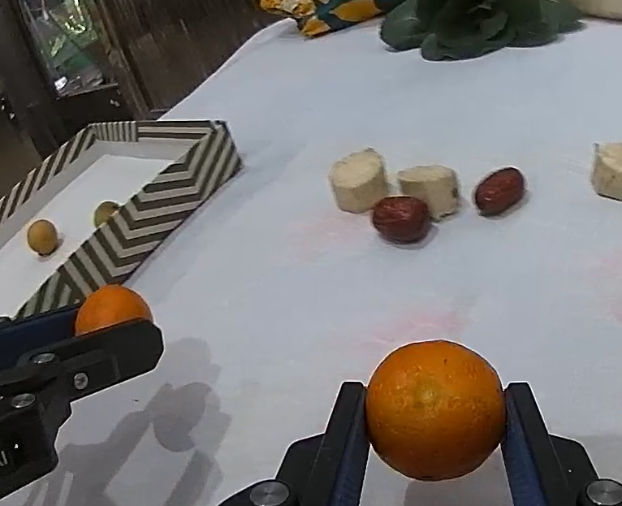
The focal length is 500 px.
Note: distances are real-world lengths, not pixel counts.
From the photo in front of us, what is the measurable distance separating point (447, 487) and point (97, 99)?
70.09 inches

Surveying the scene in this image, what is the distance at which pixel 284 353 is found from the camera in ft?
0.682

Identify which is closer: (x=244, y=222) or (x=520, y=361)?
(x=520, y=361)

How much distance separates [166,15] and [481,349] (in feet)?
3.543

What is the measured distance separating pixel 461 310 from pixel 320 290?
67 mm

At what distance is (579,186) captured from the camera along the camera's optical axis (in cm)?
22.3

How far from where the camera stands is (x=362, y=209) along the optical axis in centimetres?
26.1

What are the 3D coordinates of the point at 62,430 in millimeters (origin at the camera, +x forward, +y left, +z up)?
(219, 129, -85)

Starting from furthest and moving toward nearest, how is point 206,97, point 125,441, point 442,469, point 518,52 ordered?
point 206,97 → point 518,52 → point 125,441 → point 442,469

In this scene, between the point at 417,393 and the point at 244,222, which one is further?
the point at 244,222

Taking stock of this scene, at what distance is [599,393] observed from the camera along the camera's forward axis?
5.64 inches

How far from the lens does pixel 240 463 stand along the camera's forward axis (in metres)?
0.175

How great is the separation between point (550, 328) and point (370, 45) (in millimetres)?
383

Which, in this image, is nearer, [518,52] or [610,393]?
[610,393]

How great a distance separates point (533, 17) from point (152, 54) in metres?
0.997

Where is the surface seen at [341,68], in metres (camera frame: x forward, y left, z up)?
(0.440, -0.023, 0.169)

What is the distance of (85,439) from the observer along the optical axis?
0.689 ft

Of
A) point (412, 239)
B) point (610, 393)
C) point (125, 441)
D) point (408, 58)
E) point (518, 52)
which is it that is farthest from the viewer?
point (408, 58)

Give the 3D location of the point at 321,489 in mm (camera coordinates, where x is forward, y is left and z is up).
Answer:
(81, 0, -41)

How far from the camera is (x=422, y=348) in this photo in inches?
4.41

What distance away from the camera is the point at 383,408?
10.6cm

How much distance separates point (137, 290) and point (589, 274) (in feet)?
0.780

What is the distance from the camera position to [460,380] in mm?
102
